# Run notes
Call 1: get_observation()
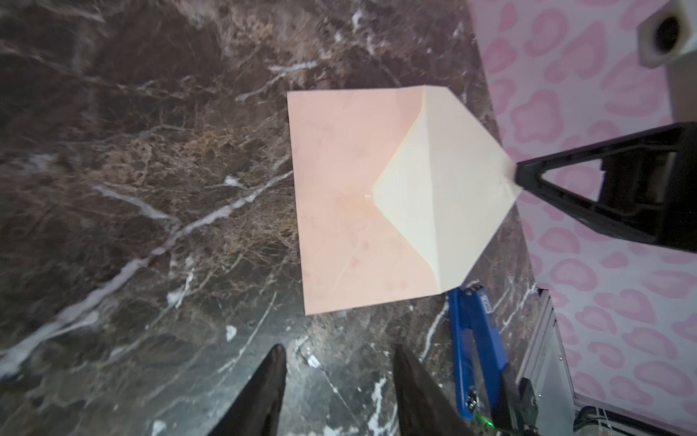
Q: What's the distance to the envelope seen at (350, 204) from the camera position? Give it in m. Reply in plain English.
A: Depth: 0.215 metres.
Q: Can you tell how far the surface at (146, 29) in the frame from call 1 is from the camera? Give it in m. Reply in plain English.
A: The surface at (146, 29) in the frame from call 1 sits about 0.140 metres away.
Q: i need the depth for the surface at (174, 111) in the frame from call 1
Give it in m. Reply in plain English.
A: It's 0.145 metres away.
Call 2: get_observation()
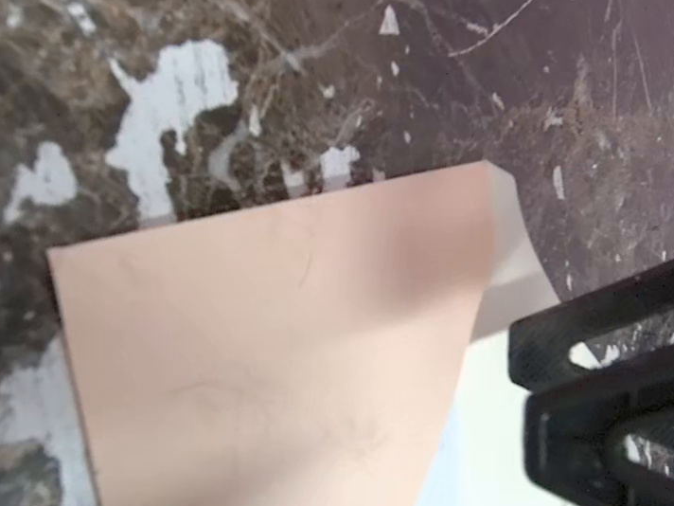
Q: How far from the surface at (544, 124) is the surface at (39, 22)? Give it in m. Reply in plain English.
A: About 0.159 metres.
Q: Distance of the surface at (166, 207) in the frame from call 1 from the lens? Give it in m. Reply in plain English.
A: The depth is 0.139 metres.
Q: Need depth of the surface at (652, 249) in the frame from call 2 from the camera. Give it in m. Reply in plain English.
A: The camera is 0.291 metres from the surface at (652, 249) in the frame from call 2.
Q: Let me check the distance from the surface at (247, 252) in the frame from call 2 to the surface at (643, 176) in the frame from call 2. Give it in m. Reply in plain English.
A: Around 0.222 metres.
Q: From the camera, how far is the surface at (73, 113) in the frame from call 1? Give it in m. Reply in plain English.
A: I'd say 0.120 metres.
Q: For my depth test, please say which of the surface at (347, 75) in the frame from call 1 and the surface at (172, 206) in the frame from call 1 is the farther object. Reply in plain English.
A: the surface at (347, 75) in the frame from call 1
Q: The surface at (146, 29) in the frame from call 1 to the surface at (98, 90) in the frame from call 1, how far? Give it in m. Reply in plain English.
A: Best guess: 0.044 metres.
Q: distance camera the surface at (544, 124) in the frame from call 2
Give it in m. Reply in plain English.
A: Approximately 0.207 metres.
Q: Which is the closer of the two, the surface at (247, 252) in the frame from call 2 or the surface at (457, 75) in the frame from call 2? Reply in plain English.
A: That's the surface at (247, 252) in the frame from call 2.
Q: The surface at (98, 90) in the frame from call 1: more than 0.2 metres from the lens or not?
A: No.
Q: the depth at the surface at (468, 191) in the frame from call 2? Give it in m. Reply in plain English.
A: Roughly 0.170 metres from the viewpoint.
